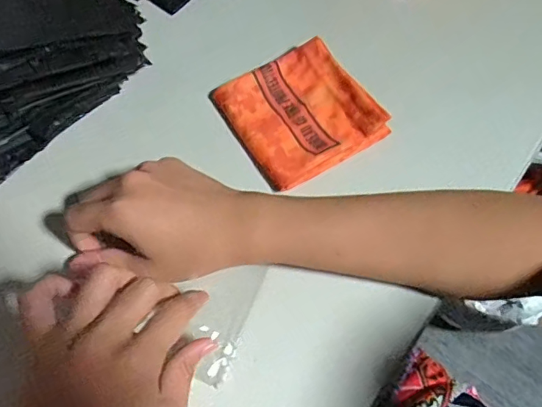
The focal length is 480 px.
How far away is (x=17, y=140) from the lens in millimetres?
387

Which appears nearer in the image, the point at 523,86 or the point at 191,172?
the point at 191,172

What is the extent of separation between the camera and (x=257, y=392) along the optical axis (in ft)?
1.126

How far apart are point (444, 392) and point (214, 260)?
328 mm

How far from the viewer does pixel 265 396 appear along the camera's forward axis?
1.124 ft

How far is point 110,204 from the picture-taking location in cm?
32.1

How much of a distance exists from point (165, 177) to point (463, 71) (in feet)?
1.633

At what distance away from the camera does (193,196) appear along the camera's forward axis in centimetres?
34.0

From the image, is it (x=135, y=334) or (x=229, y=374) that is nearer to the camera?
(x=135, y=334)

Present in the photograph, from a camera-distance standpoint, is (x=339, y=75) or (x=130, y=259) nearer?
(x=130, y=259)

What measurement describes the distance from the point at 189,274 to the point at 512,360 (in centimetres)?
103.3

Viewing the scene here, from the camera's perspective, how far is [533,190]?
0.891 metres

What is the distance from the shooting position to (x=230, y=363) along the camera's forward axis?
347 mm

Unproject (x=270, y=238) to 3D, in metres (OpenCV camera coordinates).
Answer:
(-0.001, 0.025, 0.346)

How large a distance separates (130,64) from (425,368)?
1.468 feet

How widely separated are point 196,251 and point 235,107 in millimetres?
163

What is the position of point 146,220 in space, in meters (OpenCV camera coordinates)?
(-0.085, 0.012, 0.326)

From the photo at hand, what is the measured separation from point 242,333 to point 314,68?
256mm

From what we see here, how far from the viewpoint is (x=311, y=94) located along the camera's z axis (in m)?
0.456

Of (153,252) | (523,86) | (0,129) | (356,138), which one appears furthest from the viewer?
(523,86)

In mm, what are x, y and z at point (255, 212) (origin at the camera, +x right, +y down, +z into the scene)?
(-12, 7, 346)

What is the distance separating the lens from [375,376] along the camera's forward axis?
0.360m

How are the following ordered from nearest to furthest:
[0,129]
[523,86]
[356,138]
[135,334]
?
[135,334] < [0,129] < [356,138] < [523,86]
